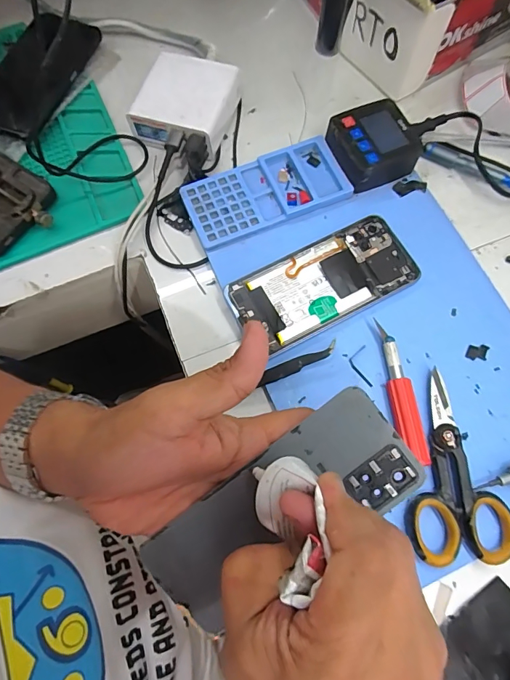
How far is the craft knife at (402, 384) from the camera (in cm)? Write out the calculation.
Edge pixels: (383, 328), (417, 460)
Actual span parallel to the image plane: about 10.9 cm
Span in pixels = sqrt((417 - 383)^2 + (460 - 328)^2) = 136 px
Focal length: about 420 px
Depth = focal length * actual span / span in pixels = 420 * 10.9 / 136 = 33.7 cm
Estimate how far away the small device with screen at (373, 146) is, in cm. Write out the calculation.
Edge pixels: (356, 107), (394, 181)
Actual span parallel to the image plane: about 7.9 cm
Span in pixels = sqrt((394 - 356)^2 + (181 - 107)^2) = 83 px
Depth = focal length * actual span / span in pixels = 420 * 7.9 / 83 = 40.0 cm
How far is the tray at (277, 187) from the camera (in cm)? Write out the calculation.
Edge pixels: (191, 221), (338, 163)
Actual span parallel to the image plane: about 15.1 cm
Span in pixels = sqrt((338 - 191)^2 + (221 - 163)^2) = 158 px
Depth = focal length * actual span / span in pixels = 420 * 15.1 / 158 = 40.1 cm
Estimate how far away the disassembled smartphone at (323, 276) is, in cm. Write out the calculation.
Edge pixels: (240, 323), (400, 242)
Actual span parallel to the image plane: about 15.9 cm
Span in pixels = sqrt((400 - 240)^2 + (323 - 242)^2) = 179 px
Depth = focal length * actual span / span in pixels = 420 * 15.9 / 179 = 37.3 cm
